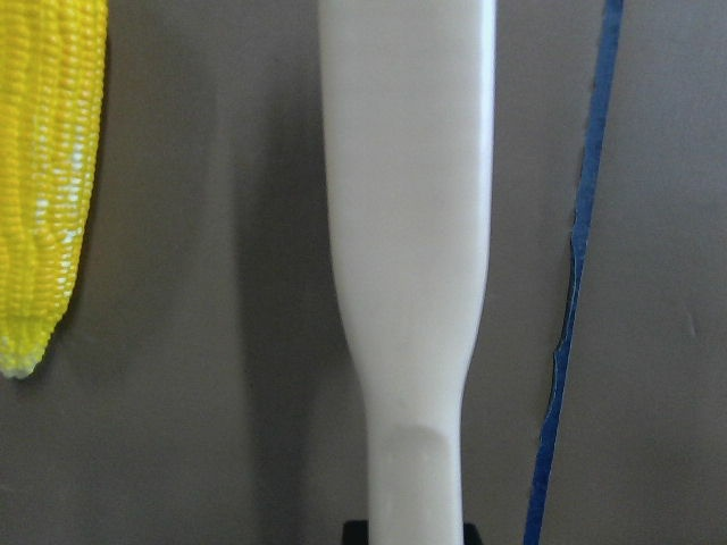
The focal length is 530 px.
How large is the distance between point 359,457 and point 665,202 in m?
0.220

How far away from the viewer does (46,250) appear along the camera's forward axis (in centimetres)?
22.5

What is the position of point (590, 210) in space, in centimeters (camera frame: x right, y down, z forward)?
(12.1, -3.2, 28.2)

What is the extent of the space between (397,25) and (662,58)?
198 mm

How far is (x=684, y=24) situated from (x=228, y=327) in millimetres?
281

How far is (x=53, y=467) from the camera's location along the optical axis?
0.283 meters

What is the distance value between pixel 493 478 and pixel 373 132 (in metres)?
0.243

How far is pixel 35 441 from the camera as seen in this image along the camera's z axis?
0.916 ft

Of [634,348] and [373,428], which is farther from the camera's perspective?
[634,348]

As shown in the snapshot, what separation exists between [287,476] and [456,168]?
0.723 feet

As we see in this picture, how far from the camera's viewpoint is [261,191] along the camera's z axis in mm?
263

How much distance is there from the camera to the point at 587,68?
266 mm

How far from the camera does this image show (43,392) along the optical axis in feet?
0.900

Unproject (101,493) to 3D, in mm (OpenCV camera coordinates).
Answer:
(-145, 123, 289)

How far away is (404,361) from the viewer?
0.151m

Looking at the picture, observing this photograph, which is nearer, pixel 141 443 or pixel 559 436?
pixel 141 443

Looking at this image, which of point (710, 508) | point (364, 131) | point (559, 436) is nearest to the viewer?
point (364, 131)

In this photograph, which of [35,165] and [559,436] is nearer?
[35,165]

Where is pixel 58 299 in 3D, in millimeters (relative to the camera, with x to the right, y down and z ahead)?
(-138, 13, 236)

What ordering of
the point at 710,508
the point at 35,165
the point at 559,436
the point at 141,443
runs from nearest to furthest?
1. the point at 35,165
2. the point at 141,443
3. the point at 559,436
4. the point at 710,508

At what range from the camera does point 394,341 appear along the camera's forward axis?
0.496 feet

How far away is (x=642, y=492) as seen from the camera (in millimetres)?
322

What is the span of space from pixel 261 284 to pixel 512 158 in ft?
0.478
